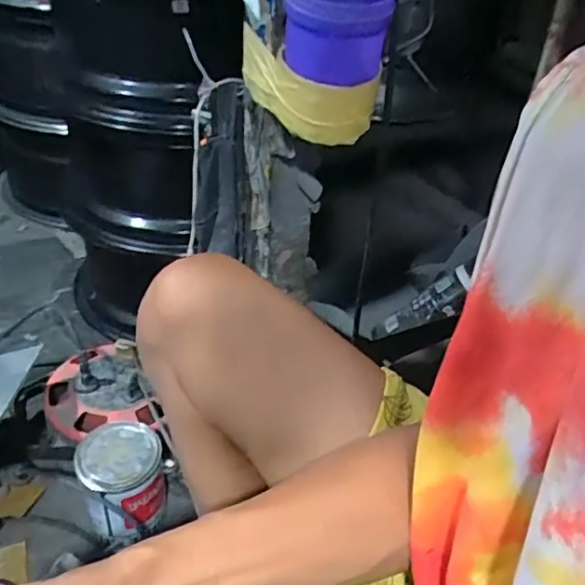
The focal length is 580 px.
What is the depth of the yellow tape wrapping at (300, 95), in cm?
48.4
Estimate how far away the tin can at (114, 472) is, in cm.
75.4
